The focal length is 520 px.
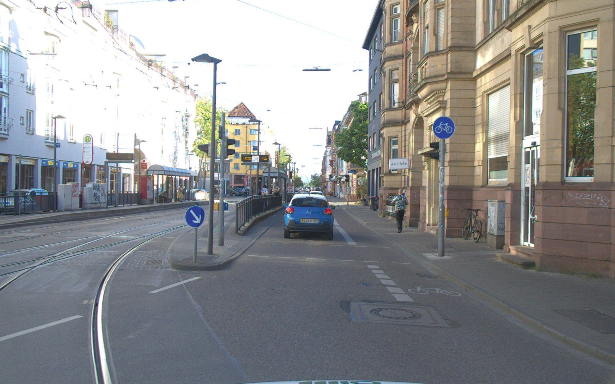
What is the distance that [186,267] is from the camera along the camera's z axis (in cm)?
924

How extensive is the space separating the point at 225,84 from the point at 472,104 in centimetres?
1005

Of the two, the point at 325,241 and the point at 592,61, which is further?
the point at 325,241

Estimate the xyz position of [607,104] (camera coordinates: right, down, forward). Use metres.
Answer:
(5.74, -1.59, 9.85)

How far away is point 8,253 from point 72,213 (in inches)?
654

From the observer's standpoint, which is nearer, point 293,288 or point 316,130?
point 293,288

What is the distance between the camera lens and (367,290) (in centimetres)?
761

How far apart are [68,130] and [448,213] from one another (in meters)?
34.6

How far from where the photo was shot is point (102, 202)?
98.9 feet

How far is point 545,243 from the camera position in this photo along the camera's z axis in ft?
34.8

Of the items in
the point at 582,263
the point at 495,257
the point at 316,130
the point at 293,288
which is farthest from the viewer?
the point at 316,130

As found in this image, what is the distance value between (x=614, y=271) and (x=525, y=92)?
4.76m

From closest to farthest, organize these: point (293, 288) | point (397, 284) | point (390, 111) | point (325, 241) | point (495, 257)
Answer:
1. point (293, 288)
2. point (397, 284)
3. point (495, 257)
4. point (325, 241)
5. point (390, 111)

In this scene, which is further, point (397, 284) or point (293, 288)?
point (397, 284)

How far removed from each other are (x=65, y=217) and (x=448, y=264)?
18.0m

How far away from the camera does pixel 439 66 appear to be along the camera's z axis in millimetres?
18794

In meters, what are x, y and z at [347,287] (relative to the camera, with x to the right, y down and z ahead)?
(0.59, 1.35, 7.66)

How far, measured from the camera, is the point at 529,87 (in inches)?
480

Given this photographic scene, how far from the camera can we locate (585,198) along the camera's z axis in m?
10.0

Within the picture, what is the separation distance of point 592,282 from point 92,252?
31.7ft

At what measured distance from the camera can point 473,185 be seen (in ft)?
59.4

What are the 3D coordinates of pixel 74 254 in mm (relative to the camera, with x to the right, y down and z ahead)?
(-4829, 1239, 10786)

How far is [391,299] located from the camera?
6962mm
